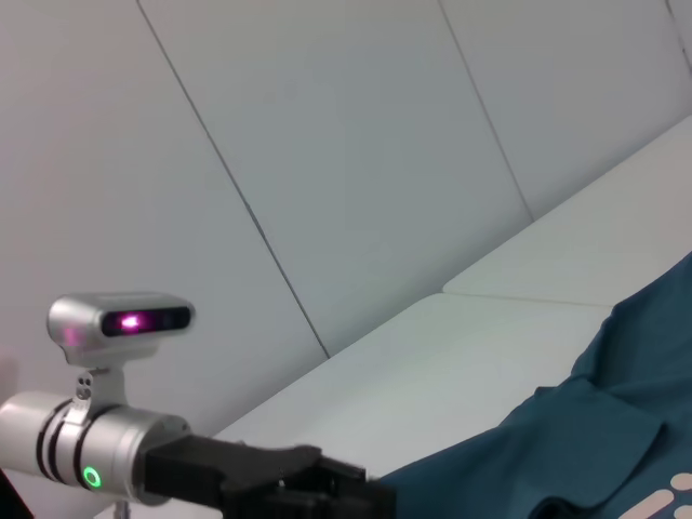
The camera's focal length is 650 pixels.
[request] What's the depth of the shirt near (584, 443) in this frame?
[reply] 43.9 centimeters
[request] What's the depth of the surface at (621, 158) in this frame?
[reply] 109.1 centimeters
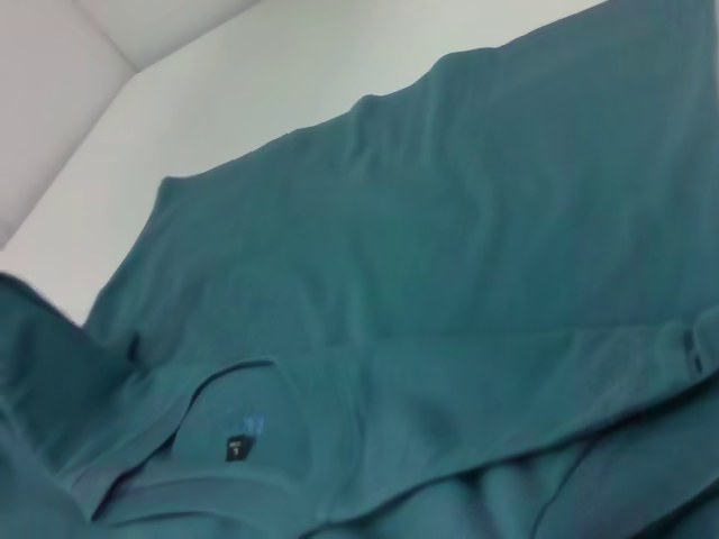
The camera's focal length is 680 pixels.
[request] What's the depth of the surface at (375, 262) in this frame?
[reply] 42.8 centimeters
[request] What's the depth of the shirt near (451, 224) in this frame?
[reply] 40.9 centimeters
